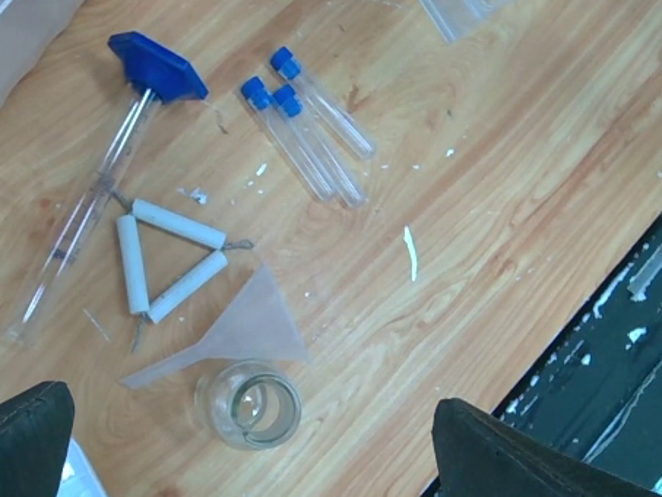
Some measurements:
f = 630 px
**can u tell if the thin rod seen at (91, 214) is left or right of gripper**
Left.

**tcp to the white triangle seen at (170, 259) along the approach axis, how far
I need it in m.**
0.177 m.

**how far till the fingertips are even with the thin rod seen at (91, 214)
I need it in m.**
0.188 m.

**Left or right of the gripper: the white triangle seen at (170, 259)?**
Left.

